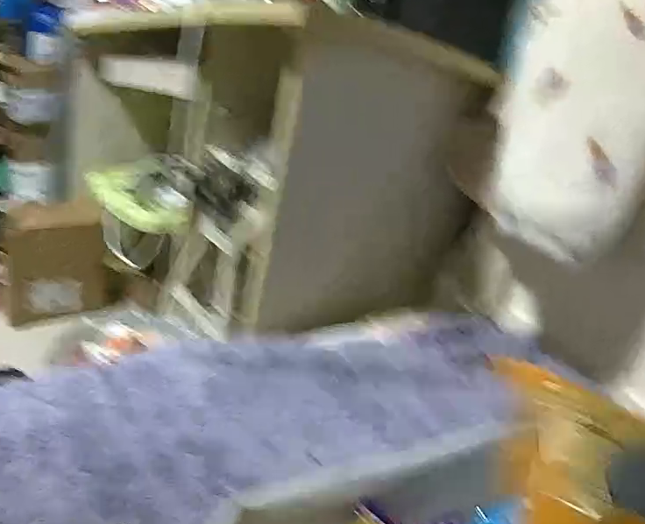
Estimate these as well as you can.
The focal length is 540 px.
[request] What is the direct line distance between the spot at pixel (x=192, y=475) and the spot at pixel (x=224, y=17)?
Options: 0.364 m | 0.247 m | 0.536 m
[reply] 0.536 m
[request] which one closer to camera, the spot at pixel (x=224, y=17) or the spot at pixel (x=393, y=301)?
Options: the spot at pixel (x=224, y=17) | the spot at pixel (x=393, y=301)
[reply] the spot at pixel (x=224, y=17)
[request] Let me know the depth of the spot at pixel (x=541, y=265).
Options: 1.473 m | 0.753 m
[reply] 0.753 m
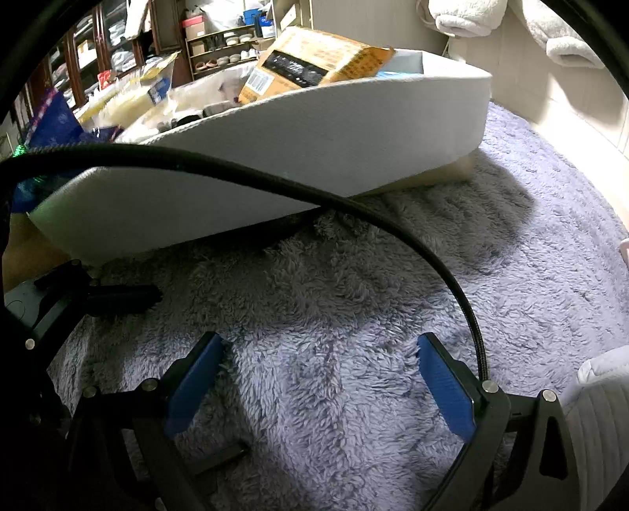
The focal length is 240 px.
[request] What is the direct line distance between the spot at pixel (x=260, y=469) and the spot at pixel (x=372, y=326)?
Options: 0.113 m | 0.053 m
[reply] 0.113 m
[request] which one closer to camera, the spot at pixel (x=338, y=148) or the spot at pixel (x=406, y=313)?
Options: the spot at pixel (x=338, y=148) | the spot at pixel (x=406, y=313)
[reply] the spot at pixel (x=338, y=148)
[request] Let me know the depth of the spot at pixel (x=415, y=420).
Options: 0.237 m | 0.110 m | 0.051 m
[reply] 0.110 m
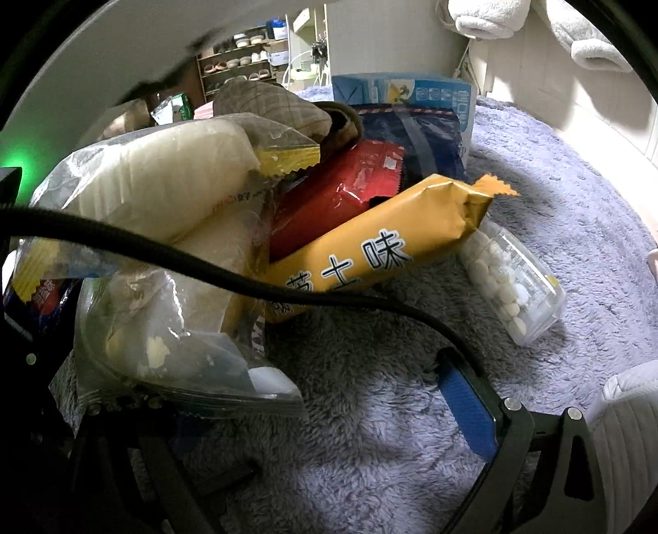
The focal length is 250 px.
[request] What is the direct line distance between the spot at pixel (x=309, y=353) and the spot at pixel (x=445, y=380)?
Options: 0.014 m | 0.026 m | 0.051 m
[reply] 0.051 m
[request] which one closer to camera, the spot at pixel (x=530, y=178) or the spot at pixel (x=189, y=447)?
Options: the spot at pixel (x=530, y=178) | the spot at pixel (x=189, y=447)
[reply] the spot at pixel (x=189, y=447)
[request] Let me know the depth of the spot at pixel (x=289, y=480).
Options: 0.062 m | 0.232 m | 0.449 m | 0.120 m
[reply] 0.062 m
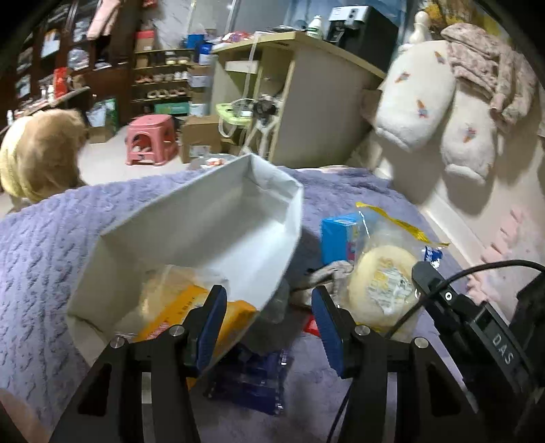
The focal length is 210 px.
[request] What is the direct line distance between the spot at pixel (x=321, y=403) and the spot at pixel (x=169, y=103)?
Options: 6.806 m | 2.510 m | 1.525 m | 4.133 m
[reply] 2.510 m
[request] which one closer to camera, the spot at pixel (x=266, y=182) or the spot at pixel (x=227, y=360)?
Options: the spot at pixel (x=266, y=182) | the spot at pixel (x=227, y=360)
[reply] the spot at pixel (x=227, y=360)
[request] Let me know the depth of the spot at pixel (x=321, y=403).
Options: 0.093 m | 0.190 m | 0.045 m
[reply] 0.190 m
